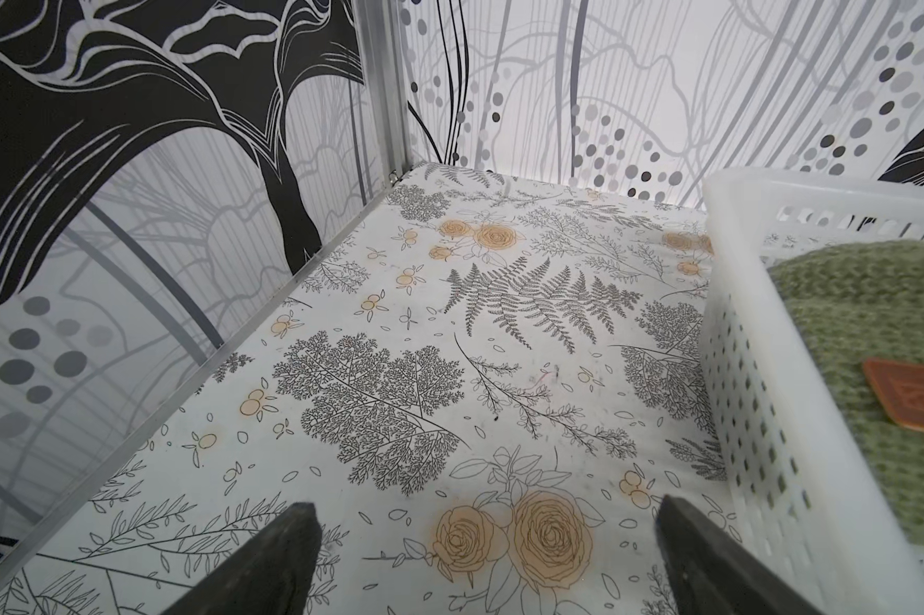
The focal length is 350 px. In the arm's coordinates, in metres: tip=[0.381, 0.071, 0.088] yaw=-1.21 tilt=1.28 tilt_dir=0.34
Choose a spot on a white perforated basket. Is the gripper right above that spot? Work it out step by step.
White perforated basket: at (819, 527)
Going straight down, the gripper lands at: (473, 589)
Offset right in the image ~ 0.079 m
Offset up in the image ~ -0.007 m, after correcting for the viewing angle (in raw pixels, the point is above the landing spot)
Image right, in the arm's axes = (cos(yaw), sin(yaw)) = (cos(-1.21), sin(-1.21)) = (0.353, -0.936)
Image up, in the arm's axes = (-sin(yaw), cos(yaw)) = (0.936, 0.353)
Move = offset right * image right + offset up * image up = 0.079 * (0.353, -0.936) + (-0.007) * (0.936, 0.353) = (0.021, -0.076) m
Goal = tip + move = (0.381, 0.071) + (0.021, -0.076) = (0.402, -0.005) m
Distance to move = sqrt(0.021**2 + (-0.076)**2) = 0.079 m
Lined up (within 0.02 m)? 0.079 >= 0.02, so no
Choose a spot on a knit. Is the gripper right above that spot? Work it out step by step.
Knit: at (886, 298)
Going straight down, the gripper lands at: (473, 589)
Offset right in the image ~ 0.181 m
Offset up in the image ~ 0.084 m
Image right, in the arm's axes = (cos(yaw), sin(yaw)) = (cos(-1.21), sin(-1.21)) = (0.353, -0.936)
Image up, in the arm's axes = (-sin(yaw), cos(yaw)) = (0.936, 0.353)
Move = offset right * image right + offset up * image up = 0.181 * (0.353, -0.936) + 0.084 * (0.936, 0.353) = (0.143, -0.140) m
Goal = tip + move = (0.381, 0.071) + (0.143, -0.140) = (0.524, -0.069) m
Distance to move = sqrt(0.143**2 + (-0.140)**2) = 0.200 m
Lined up (within 0.02 m)? 0.200 >= 0.02, so no
